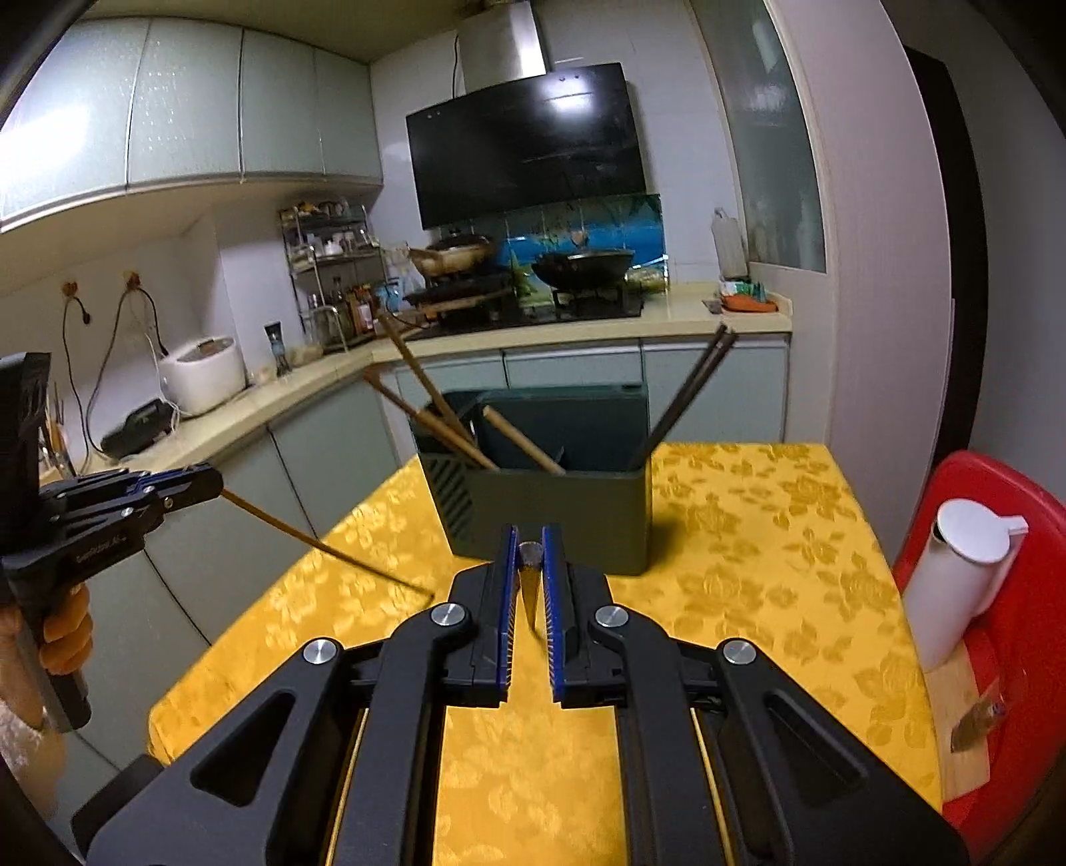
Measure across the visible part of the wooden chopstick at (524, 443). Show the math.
Actual size ≈ 8.5 cm
Edges: (483, 408), (560, 474)
Size in pixels = √((560 - 483)² + (474 - 408)²) = 101 px
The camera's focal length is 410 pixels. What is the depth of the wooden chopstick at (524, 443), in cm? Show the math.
Depth = focal length × actual size / size in pixels = 410 × 8.5 / 101 = 34.5 cm
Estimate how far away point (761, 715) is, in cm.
4.5
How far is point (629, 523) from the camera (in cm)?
33.6
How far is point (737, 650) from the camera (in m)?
0.061
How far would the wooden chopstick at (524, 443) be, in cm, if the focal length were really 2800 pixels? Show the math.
Depth = focal length × actual size / size in pixels = 2800 × 8.5 / 101 = 235.6 cm
